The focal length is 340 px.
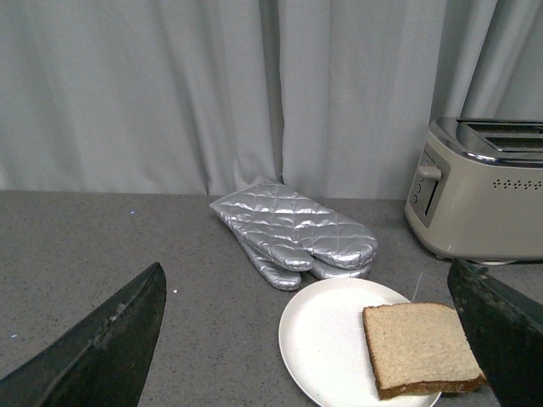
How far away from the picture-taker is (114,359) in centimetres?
7.1

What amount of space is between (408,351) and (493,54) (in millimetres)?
490

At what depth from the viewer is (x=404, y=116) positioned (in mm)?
593

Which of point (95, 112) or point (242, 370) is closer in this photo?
point (242, 370)

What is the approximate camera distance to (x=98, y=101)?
589 millimetres

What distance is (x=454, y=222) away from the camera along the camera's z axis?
49.0cm

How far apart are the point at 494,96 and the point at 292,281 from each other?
48.8 cm

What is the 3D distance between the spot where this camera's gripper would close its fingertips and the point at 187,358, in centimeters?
33.7

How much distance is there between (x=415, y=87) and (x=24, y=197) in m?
0.757

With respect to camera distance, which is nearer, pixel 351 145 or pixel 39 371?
pixel 39 371

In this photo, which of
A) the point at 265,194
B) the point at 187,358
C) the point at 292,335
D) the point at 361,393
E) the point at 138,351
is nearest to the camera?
the point at 138,351

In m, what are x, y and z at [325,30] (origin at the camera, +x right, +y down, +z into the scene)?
(0.082, -0.269, 0.510)

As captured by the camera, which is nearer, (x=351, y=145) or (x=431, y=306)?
(x=431, y=306)

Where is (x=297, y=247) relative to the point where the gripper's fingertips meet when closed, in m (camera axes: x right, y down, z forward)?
(0.028, 0.039, 0.402)

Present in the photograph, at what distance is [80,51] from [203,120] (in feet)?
0.726

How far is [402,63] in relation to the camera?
544 mm

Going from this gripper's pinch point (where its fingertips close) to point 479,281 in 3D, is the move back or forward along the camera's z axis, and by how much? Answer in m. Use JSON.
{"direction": "back", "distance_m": 0.017}

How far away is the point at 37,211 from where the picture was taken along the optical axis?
62.0 centimetres

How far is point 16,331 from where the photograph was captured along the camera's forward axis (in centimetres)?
40.4

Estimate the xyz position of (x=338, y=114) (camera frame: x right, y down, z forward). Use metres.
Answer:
(0.122, -0.169, 0.608)

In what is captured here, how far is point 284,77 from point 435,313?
1.327 ft

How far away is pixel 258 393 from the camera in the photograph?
1.157 ft

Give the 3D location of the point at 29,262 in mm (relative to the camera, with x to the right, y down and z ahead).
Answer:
(-366, 81, 507)

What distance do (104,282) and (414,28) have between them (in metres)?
0.596

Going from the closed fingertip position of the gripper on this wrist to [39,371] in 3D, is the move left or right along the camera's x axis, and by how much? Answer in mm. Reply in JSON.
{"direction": "left", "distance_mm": 52}

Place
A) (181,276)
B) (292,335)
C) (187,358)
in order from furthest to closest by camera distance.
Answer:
(181,276), (292,335), (187,358)

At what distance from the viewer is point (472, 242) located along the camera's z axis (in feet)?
1.643
